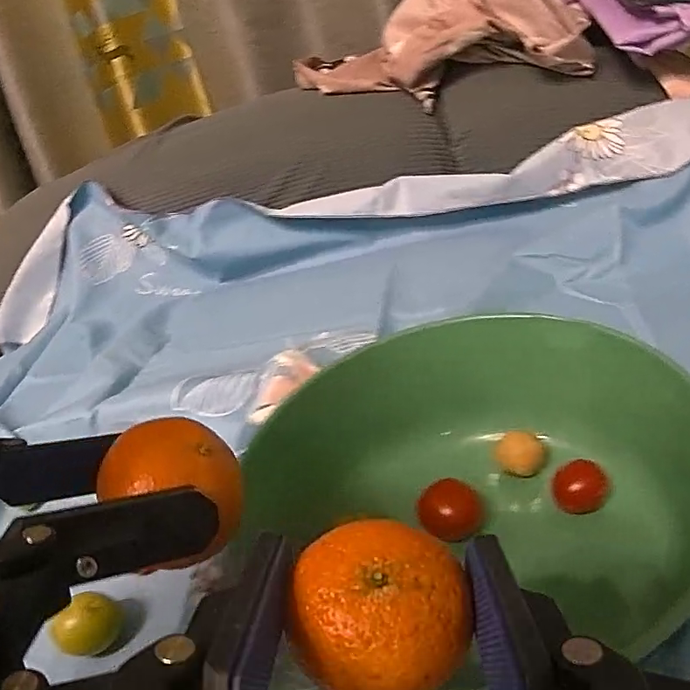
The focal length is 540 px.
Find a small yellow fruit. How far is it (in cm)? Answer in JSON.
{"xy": [519, 451], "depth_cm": 27.4}
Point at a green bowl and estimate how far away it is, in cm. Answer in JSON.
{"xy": [417, 408], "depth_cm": 29.4}
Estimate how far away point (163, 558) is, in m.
0.119
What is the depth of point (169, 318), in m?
0.569
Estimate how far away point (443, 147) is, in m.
0.565
